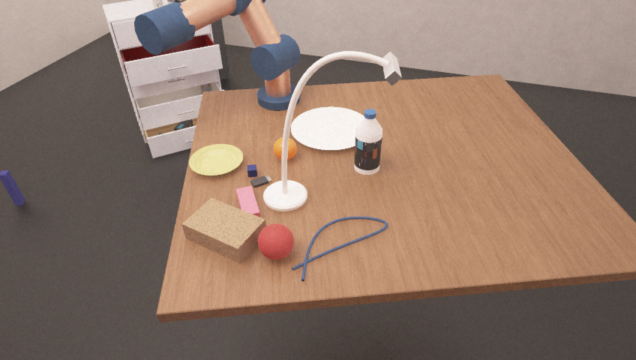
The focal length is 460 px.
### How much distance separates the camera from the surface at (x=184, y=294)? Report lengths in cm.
I'd say 92.7 cm.

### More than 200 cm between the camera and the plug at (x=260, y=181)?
no

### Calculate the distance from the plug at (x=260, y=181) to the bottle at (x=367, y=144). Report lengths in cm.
~29.4 cm

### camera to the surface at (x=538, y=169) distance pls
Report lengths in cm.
That's 122.9 cm.

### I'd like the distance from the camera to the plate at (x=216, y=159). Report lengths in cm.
I'd say 128.3 cm.

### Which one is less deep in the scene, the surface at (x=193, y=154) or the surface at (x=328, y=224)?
Should be the surface at (x=328, y=224).

